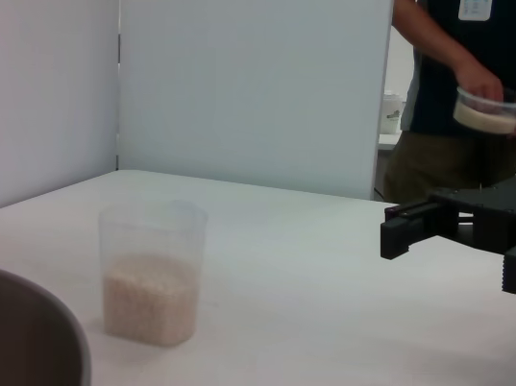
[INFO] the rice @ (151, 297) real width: 6cm
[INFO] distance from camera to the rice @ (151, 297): 36cm
